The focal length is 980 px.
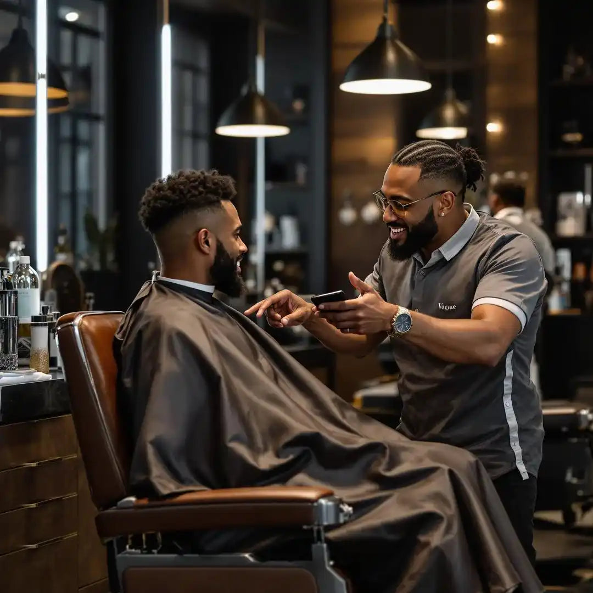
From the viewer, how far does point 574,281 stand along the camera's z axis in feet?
24.4

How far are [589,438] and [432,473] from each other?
9.13ft

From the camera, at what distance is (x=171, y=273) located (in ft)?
7.39

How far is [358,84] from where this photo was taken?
4230 mm

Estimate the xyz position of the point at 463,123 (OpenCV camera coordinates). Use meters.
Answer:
(1.09, -1.13, 6.39)

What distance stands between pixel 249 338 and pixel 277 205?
16.6ft

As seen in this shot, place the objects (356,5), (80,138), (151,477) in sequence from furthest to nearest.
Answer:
(356,5) > (80,138) > (151,477)

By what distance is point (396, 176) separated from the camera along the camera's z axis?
7.64 ft

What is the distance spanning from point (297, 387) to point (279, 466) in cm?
32

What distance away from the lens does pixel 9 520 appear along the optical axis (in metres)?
2.65

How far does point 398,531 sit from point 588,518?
3.53 meters

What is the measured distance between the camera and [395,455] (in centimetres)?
208

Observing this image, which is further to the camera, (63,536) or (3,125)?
(3,125)

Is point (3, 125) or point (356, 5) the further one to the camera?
point (356, 5)

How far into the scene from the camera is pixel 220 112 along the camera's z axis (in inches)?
271

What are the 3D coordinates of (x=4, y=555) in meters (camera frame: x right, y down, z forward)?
(-0.78, 0.69, 2.63)

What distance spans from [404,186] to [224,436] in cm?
75

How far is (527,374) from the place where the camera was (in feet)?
7.62

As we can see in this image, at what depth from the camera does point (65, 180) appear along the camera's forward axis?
5230 millimetres

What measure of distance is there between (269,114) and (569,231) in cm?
288

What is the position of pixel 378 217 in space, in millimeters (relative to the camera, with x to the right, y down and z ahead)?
(583, -567, 7004)

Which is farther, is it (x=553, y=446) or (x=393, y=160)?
(x=553, y=446)

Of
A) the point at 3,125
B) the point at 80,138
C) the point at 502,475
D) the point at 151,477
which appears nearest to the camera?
the point at 151,477
